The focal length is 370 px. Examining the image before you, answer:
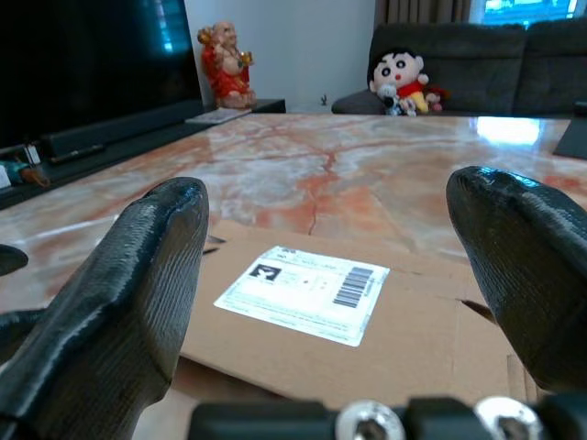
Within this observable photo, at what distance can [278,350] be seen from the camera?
20.5 centimetres

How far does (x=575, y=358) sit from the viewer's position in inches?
2.43

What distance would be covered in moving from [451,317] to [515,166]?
0.342m

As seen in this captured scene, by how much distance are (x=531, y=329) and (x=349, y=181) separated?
1.326ft

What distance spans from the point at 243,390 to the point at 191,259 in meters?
0.144

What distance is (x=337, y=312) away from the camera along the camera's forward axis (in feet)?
0.764

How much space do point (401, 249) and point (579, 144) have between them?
1.193 ft

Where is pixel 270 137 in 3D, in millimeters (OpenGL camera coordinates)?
(-38, 155, -716)

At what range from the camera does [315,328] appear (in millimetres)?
220

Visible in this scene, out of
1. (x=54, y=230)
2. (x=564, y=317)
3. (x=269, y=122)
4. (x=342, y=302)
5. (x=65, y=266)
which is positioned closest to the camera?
(x=564, y=317)

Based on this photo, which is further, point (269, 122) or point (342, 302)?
point (269, 122)

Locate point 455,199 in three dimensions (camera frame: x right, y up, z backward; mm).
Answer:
(44, 5, -97)

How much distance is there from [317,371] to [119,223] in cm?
15.1

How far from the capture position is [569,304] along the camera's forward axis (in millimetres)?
61

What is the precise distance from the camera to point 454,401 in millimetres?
49

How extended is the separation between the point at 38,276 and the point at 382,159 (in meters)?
0.435

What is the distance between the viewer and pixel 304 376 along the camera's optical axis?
187 mm

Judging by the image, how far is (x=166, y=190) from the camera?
81 mm

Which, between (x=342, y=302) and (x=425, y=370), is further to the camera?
(x=342, y=302)

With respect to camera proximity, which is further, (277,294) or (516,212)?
(277,294)

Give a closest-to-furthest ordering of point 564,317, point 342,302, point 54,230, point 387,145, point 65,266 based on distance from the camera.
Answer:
point 564,317 < point 342,302 < point 65,266 < point 54,230 < point 387,145

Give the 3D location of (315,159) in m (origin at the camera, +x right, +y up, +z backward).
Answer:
(0.040, 0.087, -0.561)

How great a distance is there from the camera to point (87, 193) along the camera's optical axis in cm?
52.2
